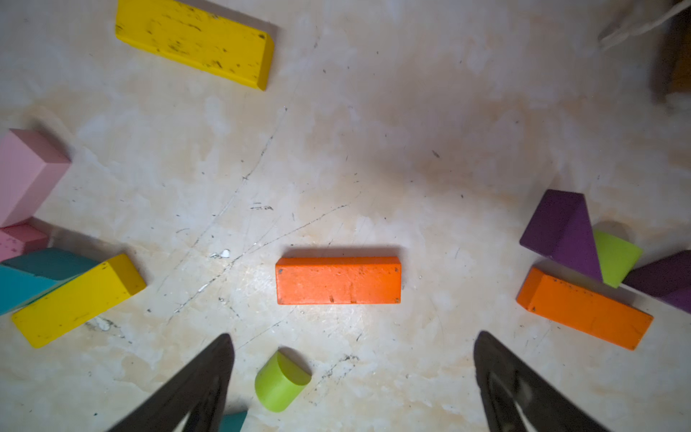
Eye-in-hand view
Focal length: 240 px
Q1. What's the forward offset of the lime-green half-round wooden stub at (281,380) from the fingertips along the tool axis?
(A) 50mm
(B) 84mm
(C) 30mm
A1. (A) 50mm

Q2. Need the left-right offset of the purple triangle at (558,236) wrt the fingertips.
(A) 140mm to the right
(B) 140mm to the left
A2. (A) 140mm to the right

Q3. Align with the orange bar at (313,281): left or right?
(A) left
(B) right
A3. (A) left

